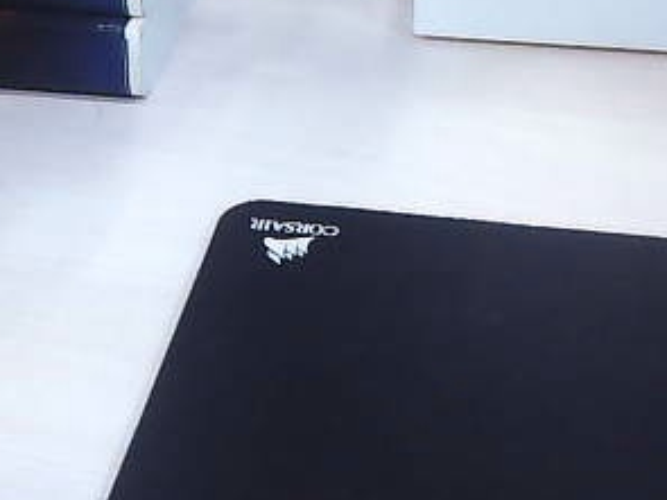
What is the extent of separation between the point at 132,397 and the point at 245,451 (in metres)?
0.039

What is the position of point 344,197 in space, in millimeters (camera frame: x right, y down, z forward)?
(4, -18, 350)

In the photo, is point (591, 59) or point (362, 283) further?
point (591, 59)

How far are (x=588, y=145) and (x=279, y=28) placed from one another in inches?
5.86

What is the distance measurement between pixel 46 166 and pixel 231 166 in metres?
0.065

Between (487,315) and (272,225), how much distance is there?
0.077m

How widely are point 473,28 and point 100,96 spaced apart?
16.1cm

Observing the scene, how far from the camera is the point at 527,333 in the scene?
29.3cm

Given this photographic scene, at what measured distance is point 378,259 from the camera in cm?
31.9

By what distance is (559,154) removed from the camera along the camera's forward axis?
0.374 m

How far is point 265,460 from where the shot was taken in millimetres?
256

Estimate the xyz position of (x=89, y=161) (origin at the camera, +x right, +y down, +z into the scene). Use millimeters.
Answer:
(-87, -31, 365)

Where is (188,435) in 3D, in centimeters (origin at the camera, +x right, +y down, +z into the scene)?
(-3.7, 4.7, 26.2)

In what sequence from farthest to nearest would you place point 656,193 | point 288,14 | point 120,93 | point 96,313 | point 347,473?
1. point 288,14
2. point 120,93
3. point 656,193
4. point 96,313
5. point 347,473

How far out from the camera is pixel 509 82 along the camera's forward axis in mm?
415

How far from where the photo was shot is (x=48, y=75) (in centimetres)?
39.9

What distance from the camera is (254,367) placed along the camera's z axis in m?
0.280

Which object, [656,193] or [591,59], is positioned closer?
[656,193]

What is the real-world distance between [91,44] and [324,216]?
12.6 centimetres

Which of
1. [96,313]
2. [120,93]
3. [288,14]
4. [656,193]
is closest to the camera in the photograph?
[96,313]

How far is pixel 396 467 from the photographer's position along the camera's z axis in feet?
0.834

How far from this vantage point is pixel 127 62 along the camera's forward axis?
0.394 m
